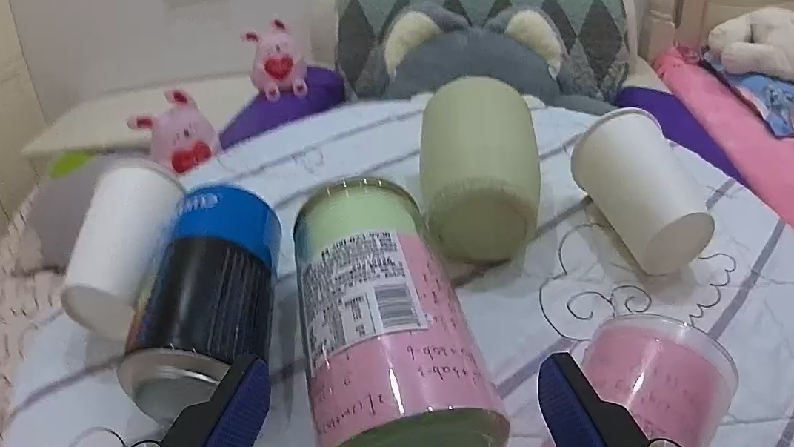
The blue-black can near (212, 294) sits 6.8 inches from the camera.
Between the white paper cup near (115, 242) and the pillow near (478, 12), the nearer to the camera turns out to be the white paper cup.
The width across the green cup near (478, 176) works out to 2.7 inches.
The image puts the green cup near (478, 176) at a depth of 9.1 inches.
